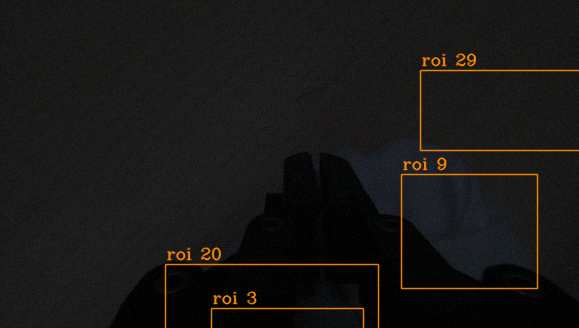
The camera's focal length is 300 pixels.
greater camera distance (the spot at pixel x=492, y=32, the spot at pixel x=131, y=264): The spot at pixel x=492, y=32
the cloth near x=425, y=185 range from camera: 14.7 centimetres
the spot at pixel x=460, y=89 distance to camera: 20.2 centimetres
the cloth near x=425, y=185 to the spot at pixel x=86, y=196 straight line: 18.7 centimetres
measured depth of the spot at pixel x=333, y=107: 19.5 centimetres
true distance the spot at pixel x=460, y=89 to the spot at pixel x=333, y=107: 9.0 centimetres
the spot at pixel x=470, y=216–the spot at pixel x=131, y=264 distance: 17.3 centimetres
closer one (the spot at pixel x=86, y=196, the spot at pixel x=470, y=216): The spot at pixel x=470, y=216
